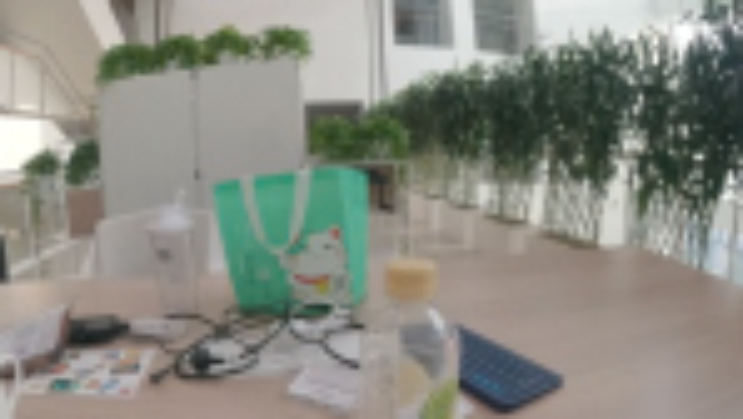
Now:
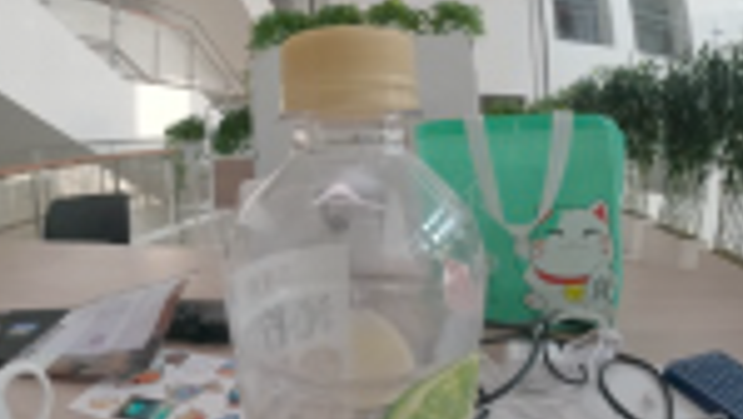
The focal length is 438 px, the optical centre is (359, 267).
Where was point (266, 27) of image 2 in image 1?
[114, 56]
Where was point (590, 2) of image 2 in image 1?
[433, 6]
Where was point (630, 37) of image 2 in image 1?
[470, 37]
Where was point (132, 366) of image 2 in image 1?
[49, 362]
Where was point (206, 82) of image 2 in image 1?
[56, 110]
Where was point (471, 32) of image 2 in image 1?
[298, 55]
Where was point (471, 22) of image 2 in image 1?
[299, 46]
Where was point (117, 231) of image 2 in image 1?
out of view
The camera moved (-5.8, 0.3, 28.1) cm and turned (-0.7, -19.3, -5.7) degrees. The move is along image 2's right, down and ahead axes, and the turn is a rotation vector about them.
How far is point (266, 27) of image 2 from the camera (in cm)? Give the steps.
In image 1: (114, 56)
Lens distortion: too large to triangulate
Estimated depth ≈ 280.2 cm
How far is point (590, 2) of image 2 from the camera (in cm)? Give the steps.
In image 1: (433, 6)
Lens distortion: too large to triangulate
Estimated depth ≈ 528.6 cm
